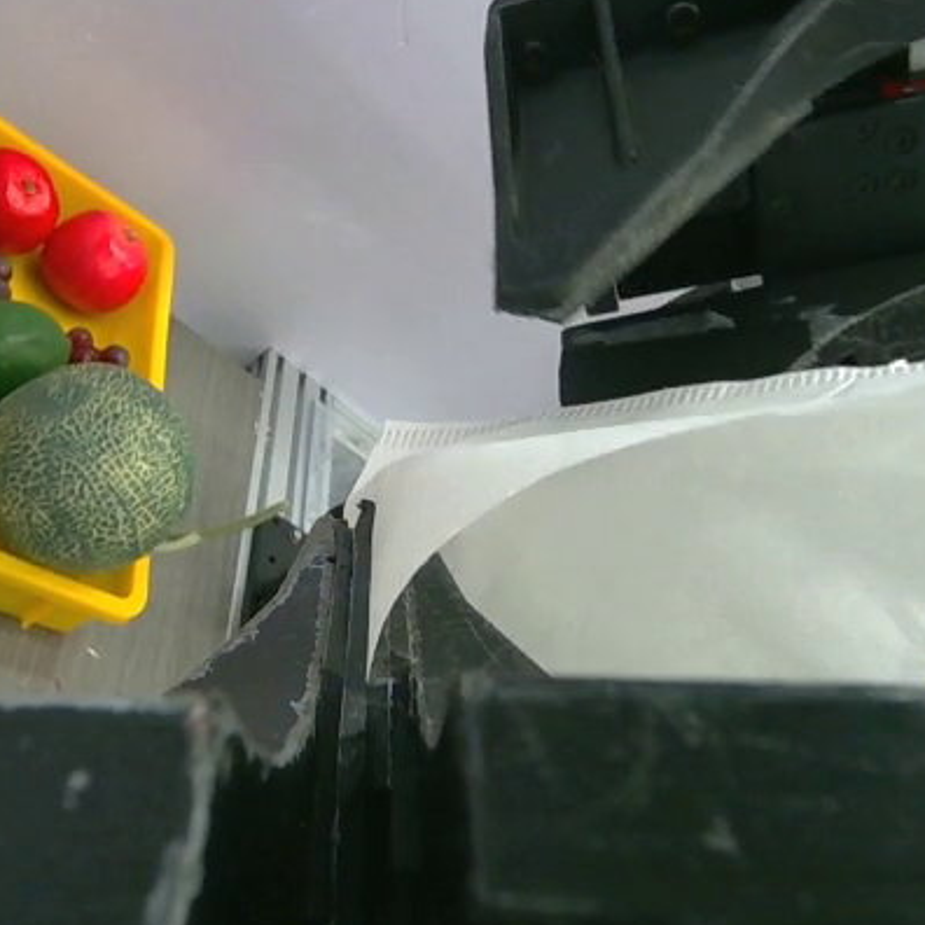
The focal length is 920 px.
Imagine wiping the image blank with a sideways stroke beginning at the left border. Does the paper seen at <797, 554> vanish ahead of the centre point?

no

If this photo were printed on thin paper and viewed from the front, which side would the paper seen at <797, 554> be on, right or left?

right

